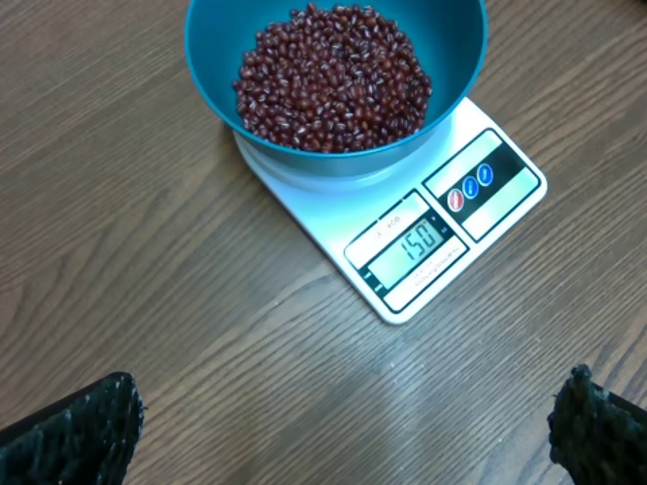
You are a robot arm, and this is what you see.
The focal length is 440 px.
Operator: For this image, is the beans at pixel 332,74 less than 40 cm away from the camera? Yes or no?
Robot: yes
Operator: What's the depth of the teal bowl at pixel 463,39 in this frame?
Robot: Relative to the camera, the teal bowl at pixel 463,39 sits at a depth of 25.7 cm.
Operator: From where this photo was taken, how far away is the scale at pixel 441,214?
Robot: Looking through the camera, the scale at pixel 441,214 is about 29.1 cm away.
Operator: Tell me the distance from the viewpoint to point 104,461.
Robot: In camera coordinates, point 104,461 has a depth of 8.6 cm.
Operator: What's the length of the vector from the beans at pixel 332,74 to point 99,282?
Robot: The real-world distance between the beans at pixel 332,74 and point 99,282 is approximately 21.5 cm.
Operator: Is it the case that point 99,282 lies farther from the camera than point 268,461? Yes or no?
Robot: yes
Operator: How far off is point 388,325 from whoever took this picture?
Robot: The camera is separated from point 388,325 by 29.1 cm.
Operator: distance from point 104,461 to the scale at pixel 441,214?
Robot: Measured in 3D, the distance from point 104,461 to the scale at pixel 441,214 is 24.6 cm.
